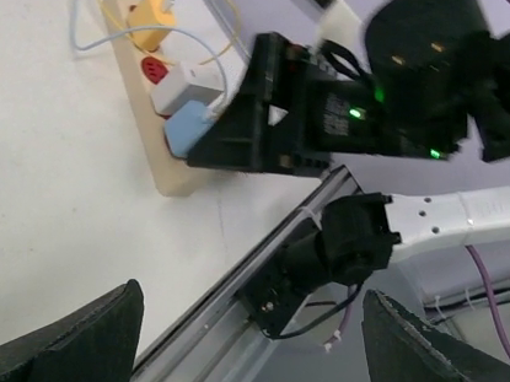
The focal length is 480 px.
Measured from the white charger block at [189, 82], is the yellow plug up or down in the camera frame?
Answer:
up
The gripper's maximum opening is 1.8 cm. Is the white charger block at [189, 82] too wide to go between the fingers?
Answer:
yes
